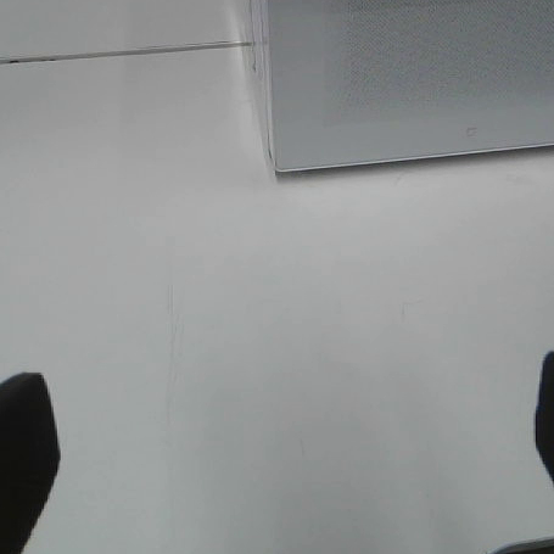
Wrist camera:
Is the tool tip left of the microwave at pixel (460, 66)? True or false?
Answer:
true
Up or down, and how much, to bring the fingers in line with the microwave at pixel (460, 66) in the wrist camera picture? Roughly is fine. Answer in a sentence.
Answer:
The up/down move of the end effector in its own frame that lines it up with the microwave at pixel (460, 66) is 5 centimetres up.
How much farther forward along the gripper's pointing direction is the microwave at pixel (460, 66) than the fingertips? Roughly is fine. Answer in a sentence.
Answer:
To be level with the microwave at pixel (460, 66), the gripper must still advance 37 centimetres.
